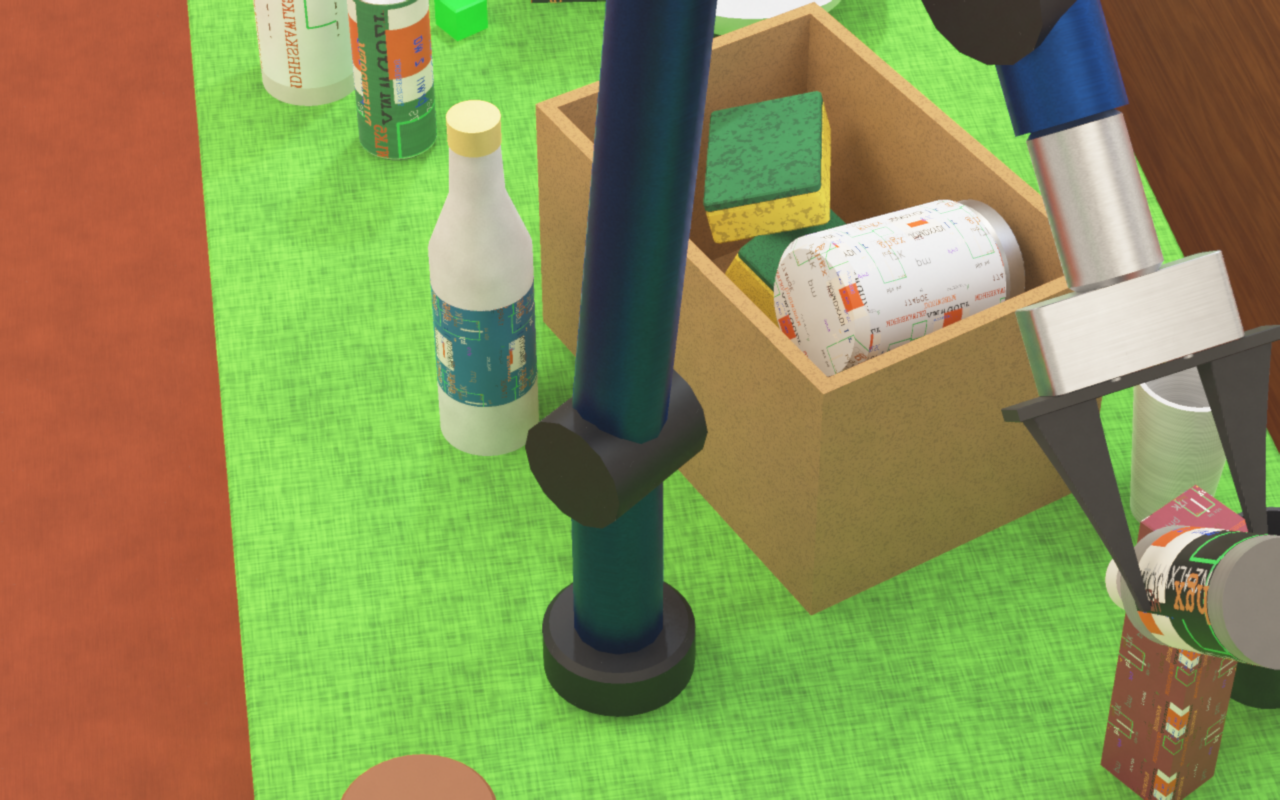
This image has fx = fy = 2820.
Tell me how long the jar at [894, 280] is, end to end. Give it in m.

0.14m

Width across the jar at [894, 280], please. Give it in m.

0.07m

0.02m wide hole, the bottle at [482, 295] pass or not

no

